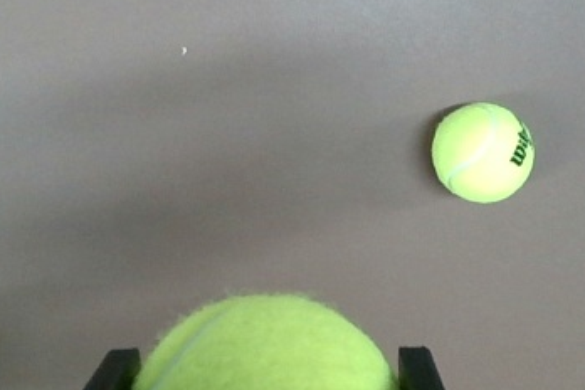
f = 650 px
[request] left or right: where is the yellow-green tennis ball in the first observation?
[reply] right
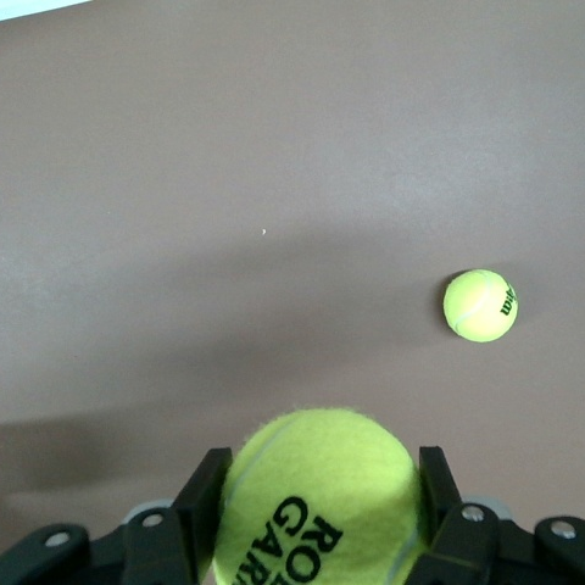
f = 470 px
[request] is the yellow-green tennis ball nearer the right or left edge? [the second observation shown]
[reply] right
